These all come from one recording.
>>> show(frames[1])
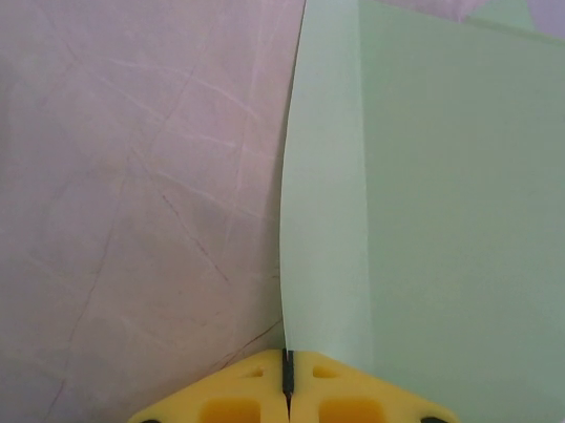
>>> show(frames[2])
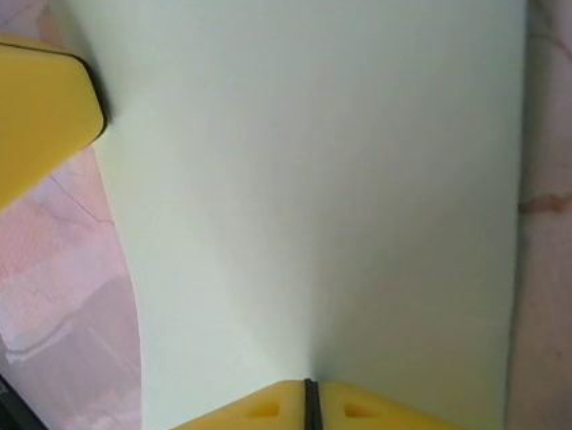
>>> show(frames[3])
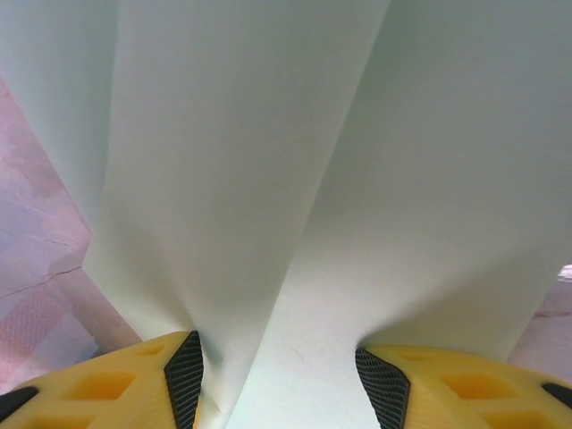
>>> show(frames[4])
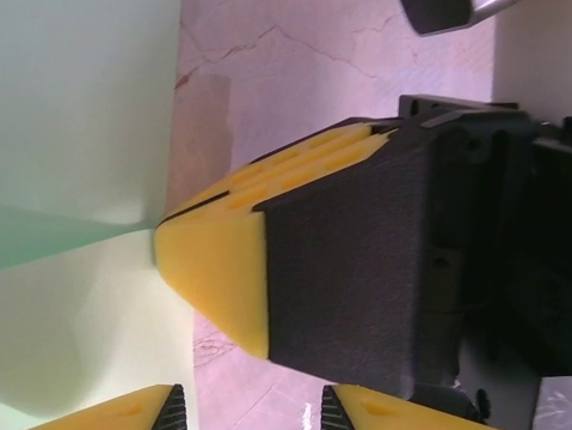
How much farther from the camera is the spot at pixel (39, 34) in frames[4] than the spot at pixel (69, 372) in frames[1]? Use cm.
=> 2.6 cm
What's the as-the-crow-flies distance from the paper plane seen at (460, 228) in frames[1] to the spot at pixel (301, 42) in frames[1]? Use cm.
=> 6.8 cm
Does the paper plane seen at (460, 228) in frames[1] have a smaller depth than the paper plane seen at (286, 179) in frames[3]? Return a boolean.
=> False
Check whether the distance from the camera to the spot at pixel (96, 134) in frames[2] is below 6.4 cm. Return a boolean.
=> False
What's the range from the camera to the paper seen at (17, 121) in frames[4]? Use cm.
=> 8.9 cm
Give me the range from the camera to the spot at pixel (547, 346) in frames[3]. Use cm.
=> 5.9 cm
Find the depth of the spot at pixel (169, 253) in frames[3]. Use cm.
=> 6.5 cm
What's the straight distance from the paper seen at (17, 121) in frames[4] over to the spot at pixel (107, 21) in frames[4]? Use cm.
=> 3.1 cm
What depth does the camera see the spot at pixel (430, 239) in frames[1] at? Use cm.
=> 11.3 cm
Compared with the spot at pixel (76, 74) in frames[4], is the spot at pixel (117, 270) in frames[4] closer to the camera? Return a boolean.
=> False
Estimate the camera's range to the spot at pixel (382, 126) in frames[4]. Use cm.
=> 12.4 cm
